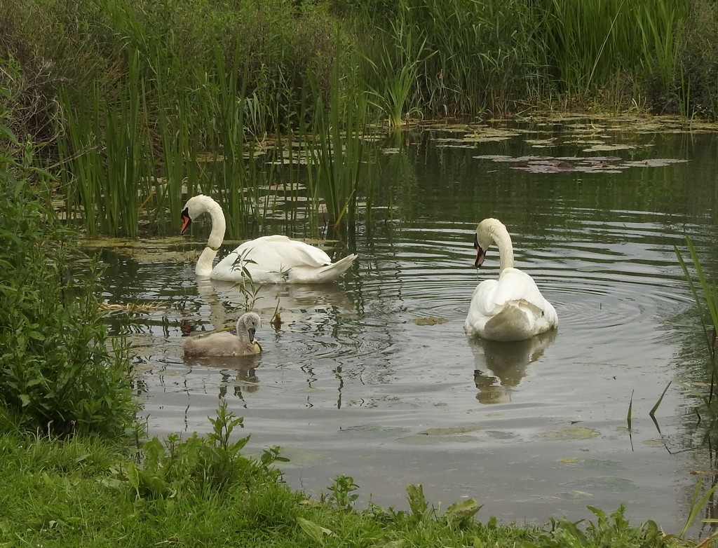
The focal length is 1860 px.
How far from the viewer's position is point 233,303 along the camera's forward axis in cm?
1447

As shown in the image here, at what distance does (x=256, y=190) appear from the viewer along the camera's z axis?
17.5m

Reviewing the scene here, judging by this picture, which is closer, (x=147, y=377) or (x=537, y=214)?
(x=147, y=377)

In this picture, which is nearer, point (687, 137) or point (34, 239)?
point (34, 239)

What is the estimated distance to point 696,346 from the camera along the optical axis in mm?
11516

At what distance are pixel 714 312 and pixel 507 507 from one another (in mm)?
1327

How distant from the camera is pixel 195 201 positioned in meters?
16.6

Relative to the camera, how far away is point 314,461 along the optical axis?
8295 millimetres

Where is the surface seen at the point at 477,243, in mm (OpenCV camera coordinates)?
(954, -246, 15047)

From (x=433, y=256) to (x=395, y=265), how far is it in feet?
2.11

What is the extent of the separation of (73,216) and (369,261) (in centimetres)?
324

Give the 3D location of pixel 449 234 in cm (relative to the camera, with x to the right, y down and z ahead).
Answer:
(87, -38, 1781)

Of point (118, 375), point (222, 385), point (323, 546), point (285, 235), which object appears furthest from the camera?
point (285, 235)

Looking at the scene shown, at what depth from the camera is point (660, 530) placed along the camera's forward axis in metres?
6.43

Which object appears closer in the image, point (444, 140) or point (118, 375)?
point (118, 375)

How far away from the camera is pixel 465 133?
30501mm

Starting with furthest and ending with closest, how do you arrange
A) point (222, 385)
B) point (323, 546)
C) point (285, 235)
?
point (285, 235)
point (222, 385)
point (323, 546)

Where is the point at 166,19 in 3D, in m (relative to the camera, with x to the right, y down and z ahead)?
(-2.32, -3.06, 22.46)

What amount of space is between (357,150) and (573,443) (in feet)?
30.1

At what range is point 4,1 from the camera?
21.2 meters

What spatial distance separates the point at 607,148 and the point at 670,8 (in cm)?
674

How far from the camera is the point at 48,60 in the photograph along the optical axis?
19.7 metres

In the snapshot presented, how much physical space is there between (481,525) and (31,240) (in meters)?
2.80
